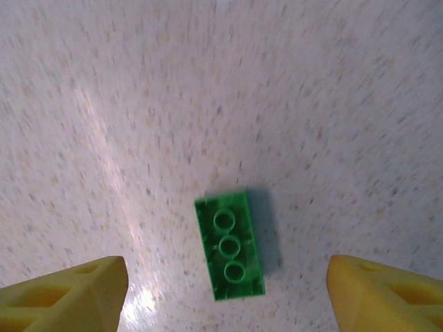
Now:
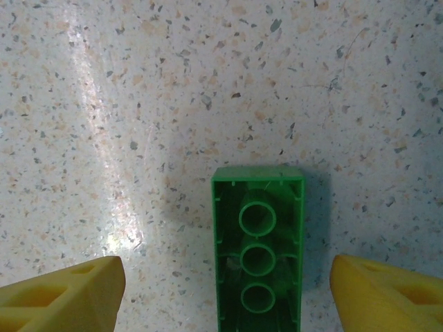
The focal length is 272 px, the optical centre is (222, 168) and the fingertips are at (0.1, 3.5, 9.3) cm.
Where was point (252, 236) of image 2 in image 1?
[225, 234]
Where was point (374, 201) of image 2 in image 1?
[301, 202]
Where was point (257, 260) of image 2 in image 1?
[231, 248]
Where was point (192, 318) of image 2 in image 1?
[201, 305]
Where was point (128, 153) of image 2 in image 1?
[145, 196]
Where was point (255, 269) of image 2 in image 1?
[230, 254]
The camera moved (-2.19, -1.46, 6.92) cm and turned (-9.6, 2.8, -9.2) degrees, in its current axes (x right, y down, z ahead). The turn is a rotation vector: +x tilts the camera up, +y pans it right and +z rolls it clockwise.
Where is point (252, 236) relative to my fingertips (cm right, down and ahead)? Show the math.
In image 1: (225, 234)
Lens distortion: small
Corrected for the turn = (225, 234) rotated by (9.6, -2.8, 9.2) degrees = (205, 186)
Disparity in y = 186 - 236 = -50 px
Pixels from centre = 186 - 168 = 18 px
Depth = (focal length · move down - pixels from centre · move ahead) / disparity = (272 · (-1.46) - 18 · 6.92) / (-50) = (-397.12 - 124.56) / (-50) = -521.68 / (-50) = 10.4 cm
Right of the camera = (x - centre x) · depth / focal length = (252 - 222) · 10.4 / 272 = 1.1 cm
Down from the camera = (y - centre y) · depth / focal length = (236 - 168) · 10.4 / 272 = 2.6 cm
Offset = (right, down, depth) - fingertips = (1.1, 2.6, 10.4) - (0.1, 3.5, 9.3) = (1.0, -0.9, 1.1) cm
Would closing now pinch that exact spot? maybe
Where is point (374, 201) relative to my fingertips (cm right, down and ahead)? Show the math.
In image 1: (301, 202)
Lens distortion: small
Corrected for the turn = (301, 202) rotated by (9.6, -2.8, 9.2) degrees = (283, 167)
Disparity in x = 283 - 374 = -91 px
Pixels from centre = 283 - 222 = 61 px
Depth = (focal length · move right - pixels from centre · move ahead) / disparity = (272 · (-2.19) - 61 · 6.92) / (-91) = (-595.68 - 422.12) / (-91) = -1017.8 / (-91) = 11.2 cm
Right of the camera = (x - centre x) · depth / focal length = (374 - 222) · 11.2 / 272 = 6.3 cm
Down from the camera = (y - centre y) · depth / focal length = (201 - 168) · 11.2 / 272 = 1.4 cm
Offset = (right, down, depth) - fingertips = (6.3, 1.4, 11.2) - (0.1, 3.5, 9.3) = (6.2, -2.1, 1.9) cm
Would closing now pinch that exact spot? no
